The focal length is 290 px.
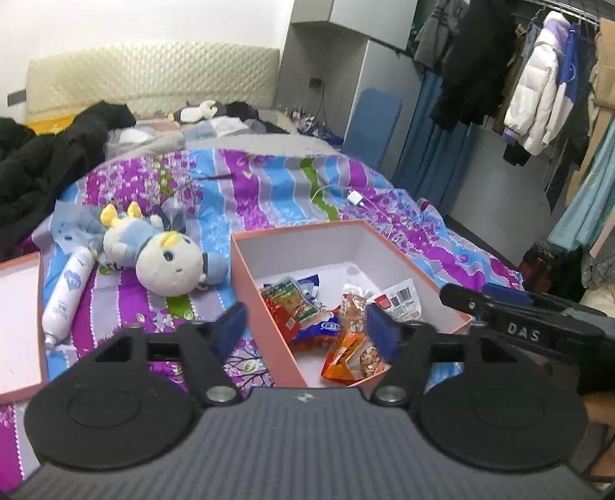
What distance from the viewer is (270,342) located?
38.1 centimetres

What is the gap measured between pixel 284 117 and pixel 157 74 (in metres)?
0.934

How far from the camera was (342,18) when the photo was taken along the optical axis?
4.696ft

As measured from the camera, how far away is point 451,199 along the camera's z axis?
236.1cm

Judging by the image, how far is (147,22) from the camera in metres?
1.245

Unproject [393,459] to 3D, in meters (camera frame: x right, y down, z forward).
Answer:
(0.016, 0.040, 0.040)

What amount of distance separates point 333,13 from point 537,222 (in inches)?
82.74

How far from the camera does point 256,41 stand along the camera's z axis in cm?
174.0

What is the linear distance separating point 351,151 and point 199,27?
145.5 cm

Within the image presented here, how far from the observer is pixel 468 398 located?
0.052 meters

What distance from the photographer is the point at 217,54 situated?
160.0cm

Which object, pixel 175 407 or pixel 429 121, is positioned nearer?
pixel 175 407

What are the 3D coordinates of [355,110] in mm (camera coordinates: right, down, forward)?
(357, -956, 1931)

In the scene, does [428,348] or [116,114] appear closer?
[428,348]

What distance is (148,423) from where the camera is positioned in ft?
0.145

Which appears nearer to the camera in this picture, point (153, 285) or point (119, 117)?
point (153, 285)

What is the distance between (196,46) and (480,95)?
5.816ft

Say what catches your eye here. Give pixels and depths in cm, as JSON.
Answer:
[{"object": "white charger", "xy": [356, 198], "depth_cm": 99.7}, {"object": "white bottle", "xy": [67, 292], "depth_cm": 38.4}, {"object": "orange packet", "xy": [352, 356], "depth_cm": 40.3}, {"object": "striped bedspread", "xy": [269, 200], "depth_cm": 86.4}, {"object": "barcode", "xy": [403, 297], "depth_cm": 51.6}, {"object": "plush toy", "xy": [169, 262], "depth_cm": 46.5}]
